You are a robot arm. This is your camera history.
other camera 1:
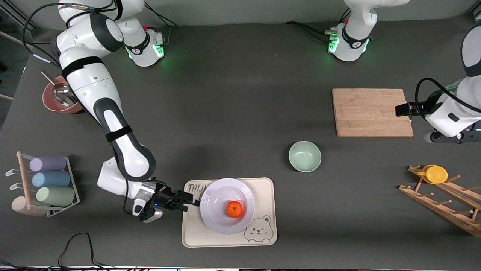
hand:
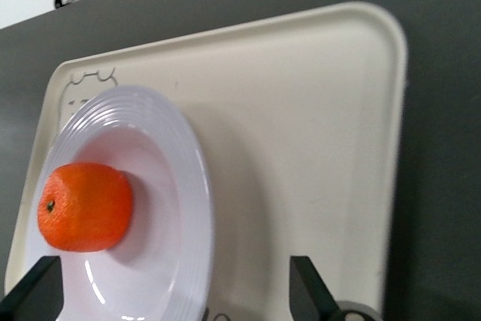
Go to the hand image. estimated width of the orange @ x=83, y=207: 0.071 metres
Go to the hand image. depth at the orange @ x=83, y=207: 0.272 metres
